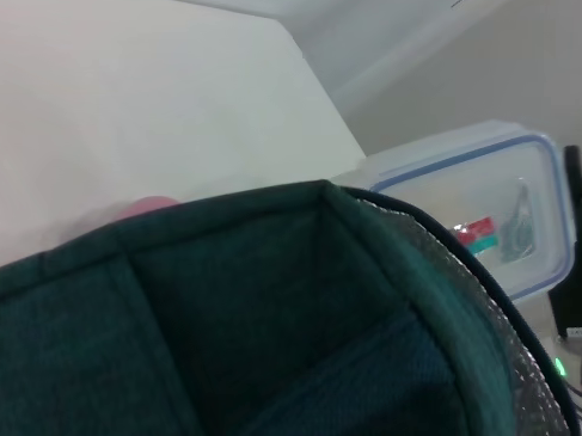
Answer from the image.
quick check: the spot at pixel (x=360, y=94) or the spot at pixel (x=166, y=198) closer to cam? spot at pixel (x=166, y=198)
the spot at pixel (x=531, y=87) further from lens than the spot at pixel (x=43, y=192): yes
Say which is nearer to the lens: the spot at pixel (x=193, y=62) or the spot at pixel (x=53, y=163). spot at pixel (x=53, y=163)
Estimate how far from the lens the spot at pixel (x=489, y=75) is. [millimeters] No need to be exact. 1434
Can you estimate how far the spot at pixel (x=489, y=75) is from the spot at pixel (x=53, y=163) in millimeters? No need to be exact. 1172
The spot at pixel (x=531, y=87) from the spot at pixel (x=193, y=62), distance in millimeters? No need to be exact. 980
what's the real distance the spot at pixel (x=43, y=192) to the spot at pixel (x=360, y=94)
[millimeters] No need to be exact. 1089
